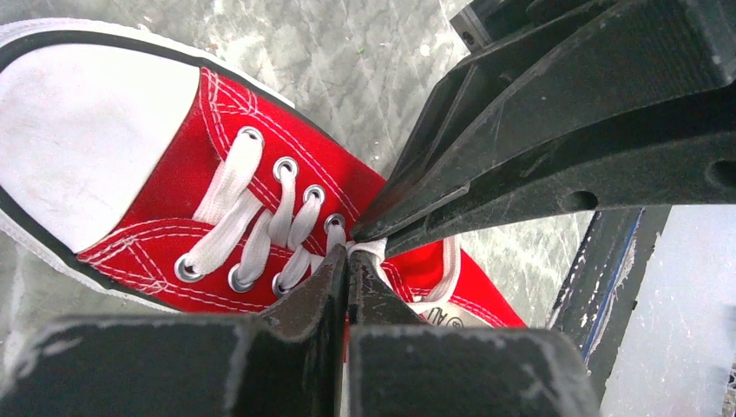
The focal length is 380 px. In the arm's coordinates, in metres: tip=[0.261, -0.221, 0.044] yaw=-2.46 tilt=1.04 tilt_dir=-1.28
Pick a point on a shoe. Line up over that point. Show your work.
Shoe: pixel (182, 195)
Where the gripper would land: (347, 254)
Error right in the picture ≈ -0.062 m
Error up in the picture ≈ 0.020 m
Picture right, in the arm's axes = (cos(yaw), sin(yaw)) = (cos(-2.46), sin(-2.46)) = (-0.777, -0.630)
Picture up, in the arm's axes = (-sin(yaw), cos(yaw)) = (0.630, -0.777)
Move = error right × picture right + error up × picture up = -0.062 × (-0.777, -0.630) + 0.020 × (0.630, -0.777) = (0.061, 0.024) m
Target = tip + move = (0.261, -0.221) + (0.061, 0.024) = (0.322, -0.197) m
Distance to move = √(0.061² + 0.024²) = 0.066 m
Lined up to begin with (within 0.02 m)? 0.066 ≥ 0.02, so no
